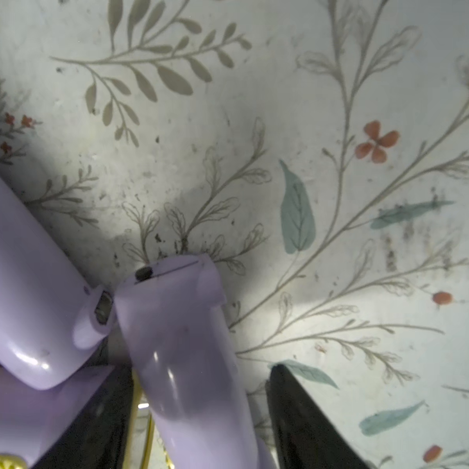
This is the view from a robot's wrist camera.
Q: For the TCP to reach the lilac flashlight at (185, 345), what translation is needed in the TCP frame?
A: left 0.7 centimeters, then up 1.8 centimeters, then back 0.2 centimeters
